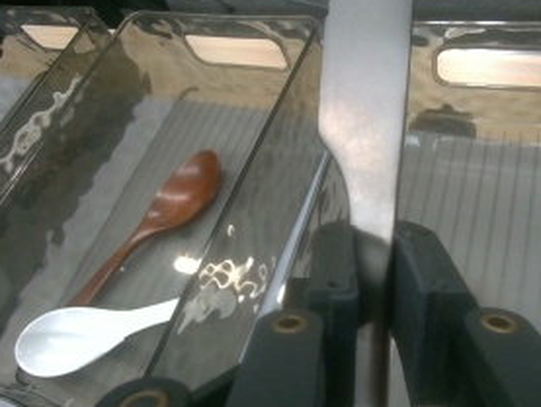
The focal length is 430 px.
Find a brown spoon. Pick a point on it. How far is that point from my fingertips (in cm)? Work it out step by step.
Where the fingertips would meet: at (367, 250), depth ≈ 11.2 cm
Brown spoon: at (186, 194), depth ≈ 28.6 cm
Forward = object depth − fingertip depth = 28.6 − 11.2 = 17.4 cm
Right of the fingertips ≈ -10.8 cm
Down from the fingertips ≈ -2.7 cm
Total distance = √(forward² + right² + down²) = √(17.4² + (-10.8)² + (-2.7)²) = 20.7 cm
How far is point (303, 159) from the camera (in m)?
0.27
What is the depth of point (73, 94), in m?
0.30
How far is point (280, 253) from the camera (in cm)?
27.0
